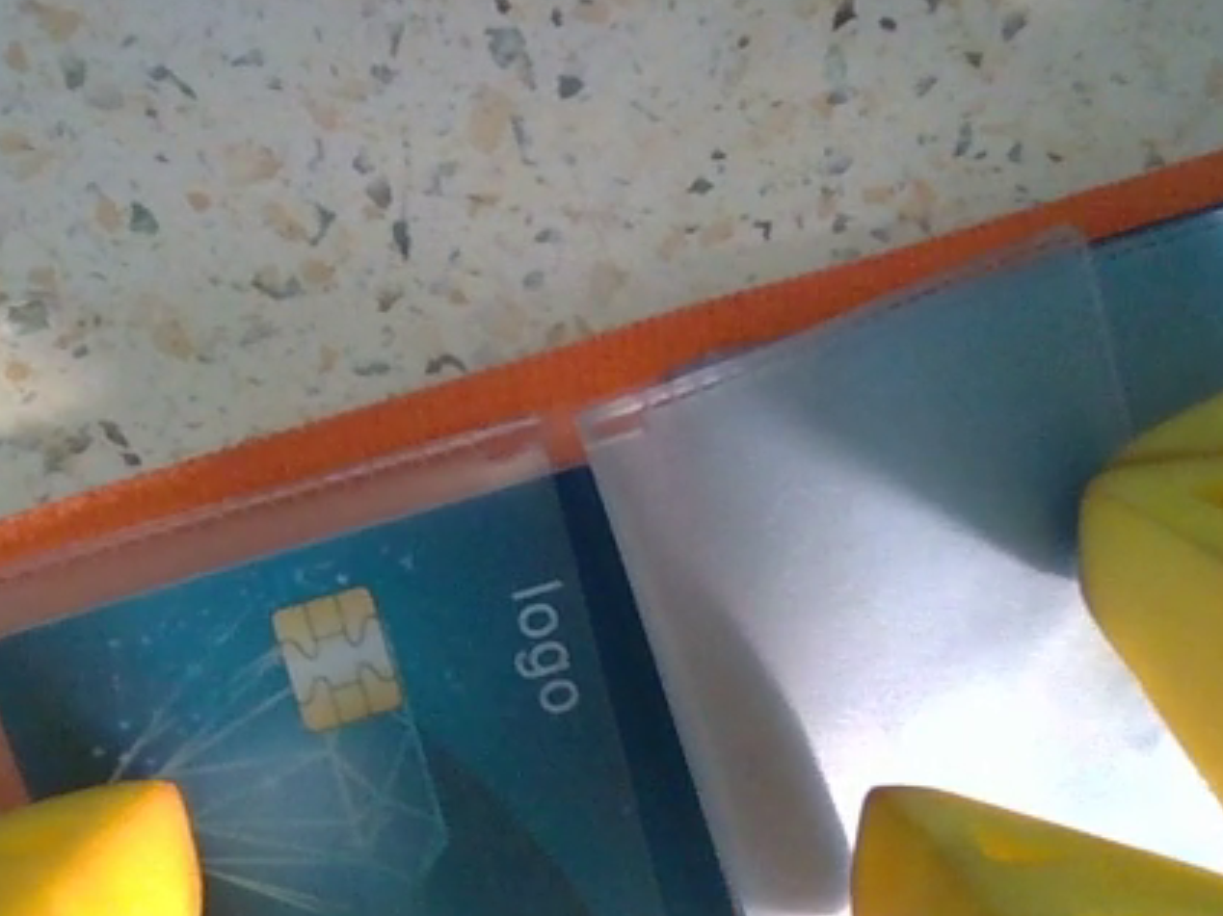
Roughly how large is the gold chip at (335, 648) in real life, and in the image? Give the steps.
Actual span ≈ 1.1 cm
Edges: (319, 600), (359, 721)
Span in pixels = √((359 - 319)² + (721 - 600)²) = 127 px
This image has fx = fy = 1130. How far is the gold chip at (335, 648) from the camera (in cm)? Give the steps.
Distance from the camera = focal length · actual span / span in pixels = 1130 · 1.1 / 127 = 9.8 cm
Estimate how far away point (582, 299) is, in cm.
9.8
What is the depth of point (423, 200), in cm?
9.4
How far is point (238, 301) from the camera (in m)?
0.092
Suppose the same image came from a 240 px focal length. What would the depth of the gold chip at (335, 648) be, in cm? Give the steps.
Distance from the camera = focal length · actual span / span in pixels = 240 · 1.1 / 127 = 2.1 cm
